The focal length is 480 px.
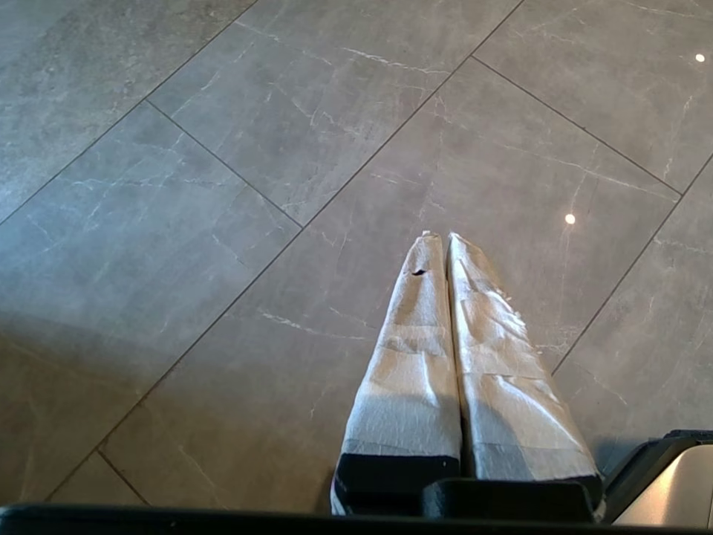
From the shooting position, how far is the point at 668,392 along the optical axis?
24.55 inches

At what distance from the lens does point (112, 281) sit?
2.473 ft

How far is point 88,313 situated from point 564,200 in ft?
2.42

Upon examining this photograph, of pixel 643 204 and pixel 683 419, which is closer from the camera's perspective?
pixel 683 419

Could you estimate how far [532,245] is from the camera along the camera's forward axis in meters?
0.71

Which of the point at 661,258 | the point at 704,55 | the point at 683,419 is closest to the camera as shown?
the point at 683,419

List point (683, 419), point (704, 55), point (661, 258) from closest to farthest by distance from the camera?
point (683, 419) < point (661, 258) < point (704, 55)

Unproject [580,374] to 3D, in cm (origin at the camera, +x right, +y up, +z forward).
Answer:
(31.1, -14.9, 64.4)

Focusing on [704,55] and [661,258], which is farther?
[704,55]

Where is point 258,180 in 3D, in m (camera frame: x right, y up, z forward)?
(-0.155, 0.139, 0.786)

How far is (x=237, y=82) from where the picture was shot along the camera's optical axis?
33.52 inches

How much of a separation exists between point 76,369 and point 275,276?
1.015ft

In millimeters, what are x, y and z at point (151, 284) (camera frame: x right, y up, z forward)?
(-305, -27, 744)

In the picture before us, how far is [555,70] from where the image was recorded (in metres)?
0.80

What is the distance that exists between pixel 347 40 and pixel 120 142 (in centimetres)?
42.3

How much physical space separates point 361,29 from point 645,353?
27.94 inches

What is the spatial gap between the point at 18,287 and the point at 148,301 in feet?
0.67

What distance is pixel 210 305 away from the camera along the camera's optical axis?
2.376 ft

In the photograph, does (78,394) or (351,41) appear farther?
(351,41)

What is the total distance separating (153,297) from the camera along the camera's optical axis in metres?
0.74

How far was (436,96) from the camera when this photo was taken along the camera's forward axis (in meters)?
0.81

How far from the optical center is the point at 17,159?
33.14 inches

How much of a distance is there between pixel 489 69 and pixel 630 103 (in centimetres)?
24.2
